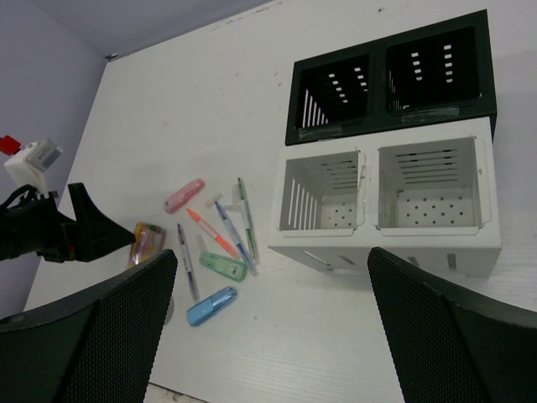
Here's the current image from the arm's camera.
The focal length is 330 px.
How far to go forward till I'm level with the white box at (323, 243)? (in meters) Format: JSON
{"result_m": 0.077}
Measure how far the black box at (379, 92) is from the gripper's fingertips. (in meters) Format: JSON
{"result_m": 0.226}
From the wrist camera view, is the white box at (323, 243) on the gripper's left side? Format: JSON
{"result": false}
